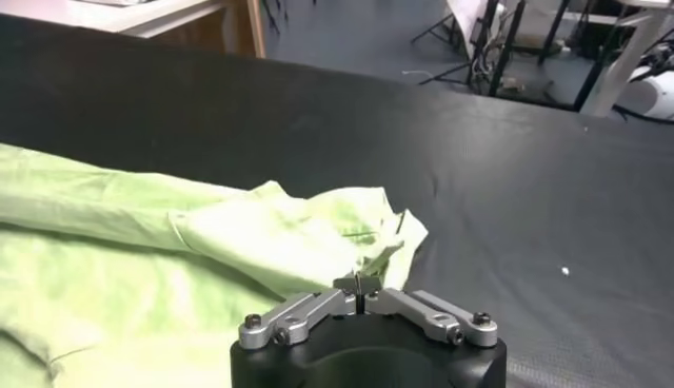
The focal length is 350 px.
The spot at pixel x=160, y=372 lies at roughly 0.216 m from the camera.
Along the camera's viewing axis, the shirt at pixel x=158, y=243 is 0.272 m out.
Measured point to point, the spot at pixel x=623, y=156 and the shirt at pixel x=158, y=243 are 0.520 m apart.
